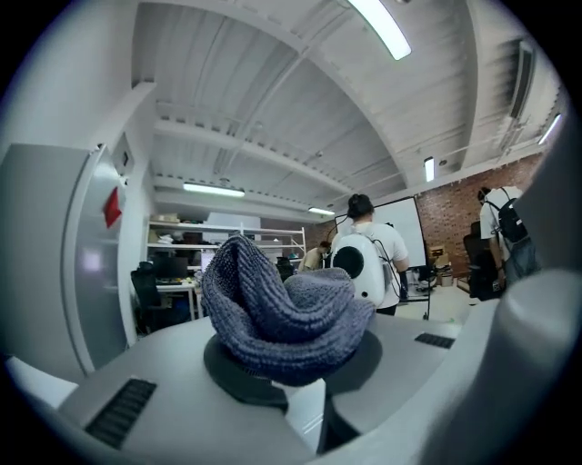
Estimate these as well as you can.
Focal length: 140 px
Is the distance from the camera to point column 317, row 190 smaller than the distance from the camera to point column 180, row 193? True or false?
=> False.
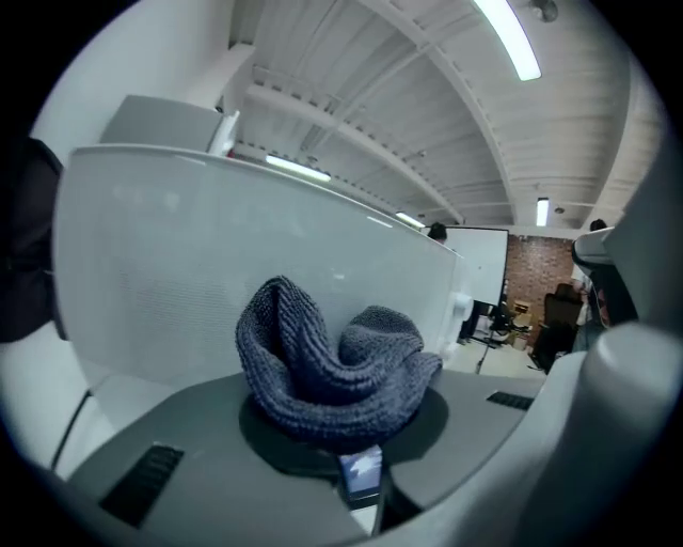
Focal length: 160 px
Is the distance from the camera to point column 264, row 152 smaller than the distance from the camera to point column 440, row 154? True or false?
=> False.
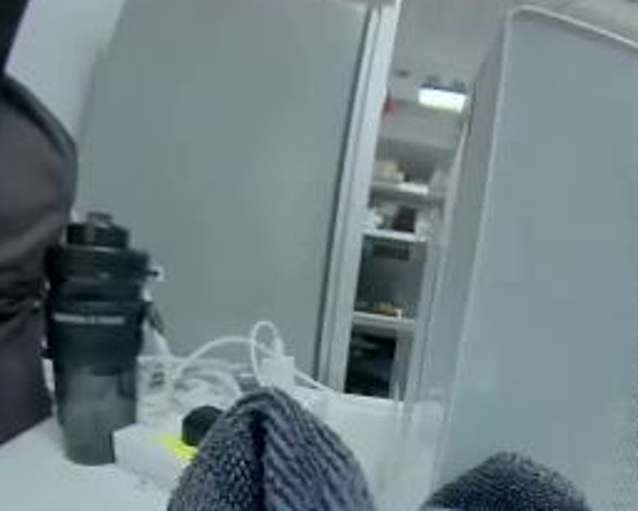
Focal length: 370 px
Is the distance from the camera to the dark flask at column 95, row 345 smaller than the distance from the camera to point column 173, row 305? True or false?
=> True.
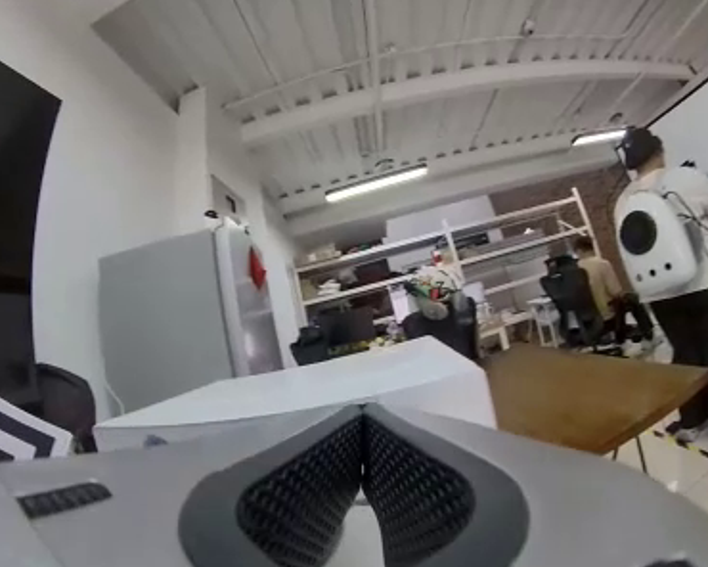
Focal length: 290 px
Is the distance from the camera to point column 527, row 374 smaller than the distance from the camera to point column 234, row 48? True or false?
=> True.
